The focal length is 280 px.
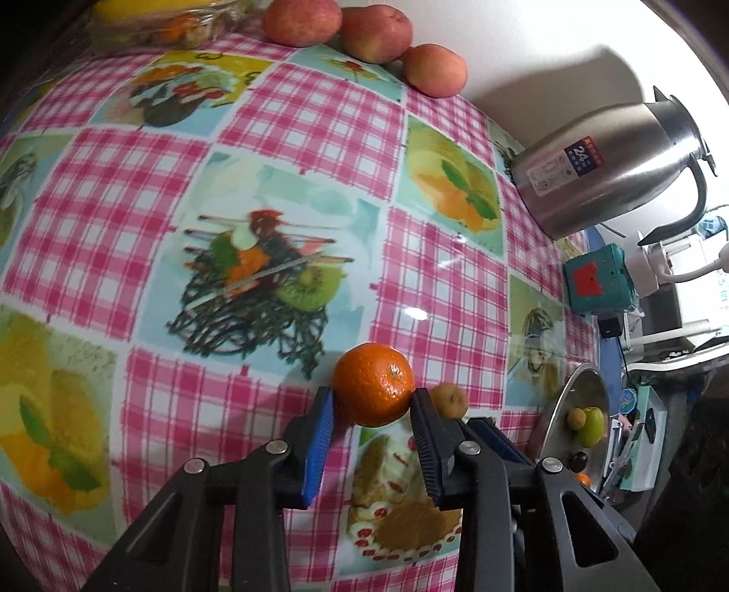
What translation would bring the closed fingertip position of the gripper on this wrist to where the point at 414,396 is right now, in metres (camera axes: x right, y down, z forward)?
(0.020, -0.003, -0.016)

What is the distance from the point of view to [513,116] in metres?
0.278

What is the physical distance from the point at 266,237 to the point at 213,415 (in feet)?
0.305

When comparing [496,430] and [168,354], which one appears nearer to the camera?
[168,354]

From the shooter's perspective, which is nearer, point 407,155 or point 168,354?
point 168,354

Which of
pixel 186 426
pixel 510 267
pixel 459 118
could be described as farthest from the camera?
pixel 459 118

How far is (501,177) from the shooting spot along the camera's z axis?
257mm

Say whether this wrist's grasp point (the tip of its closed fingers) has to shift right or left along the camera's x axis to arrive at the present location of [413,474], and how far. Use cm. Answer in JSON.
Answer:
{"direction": "right", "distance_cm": 2.7}

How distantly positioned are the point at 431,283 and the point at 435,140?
0.471 feet

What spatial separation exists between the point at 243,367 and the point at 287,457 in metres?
0.063

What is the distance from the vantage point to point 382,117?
0.608 feet

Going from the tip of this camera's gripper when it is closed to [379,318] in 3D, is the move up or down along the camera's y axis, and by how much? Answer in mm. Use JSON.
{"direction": "up", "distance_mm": 36}

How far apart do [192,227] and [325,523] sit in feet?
0.568

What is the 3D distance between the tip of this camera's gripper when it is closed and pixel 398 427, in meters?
0.039

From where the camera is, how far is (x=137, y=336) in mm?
98

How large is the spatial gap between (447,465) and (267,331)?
0.326ft

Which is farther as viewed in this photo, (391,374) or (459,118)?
(459,118)

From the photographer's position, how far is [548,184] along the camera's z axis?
0.774ft

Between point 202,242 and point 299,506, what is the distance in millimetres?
125

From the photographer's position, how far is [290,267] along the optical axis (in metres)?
0.139

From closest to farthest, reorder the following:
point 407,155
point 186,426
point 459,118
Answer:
point 186,426 < point 407,155 < point 459,118

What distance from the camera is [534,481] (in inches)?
2.46

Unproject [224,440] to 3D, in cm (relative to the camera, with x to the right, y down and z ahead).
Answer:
(-6.8, 5.6, 11.0)

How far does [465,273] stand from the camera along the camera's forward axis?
19.7 centimetres

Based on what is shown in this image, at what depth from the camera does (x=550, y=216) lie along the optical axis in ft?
0.856

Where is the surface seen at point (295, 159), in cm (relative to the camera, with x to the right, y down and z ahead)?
(-4.5, -9.9, 14.7)

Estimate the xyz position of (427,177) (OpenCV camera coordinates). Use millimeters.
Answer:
(45, -111, 194)
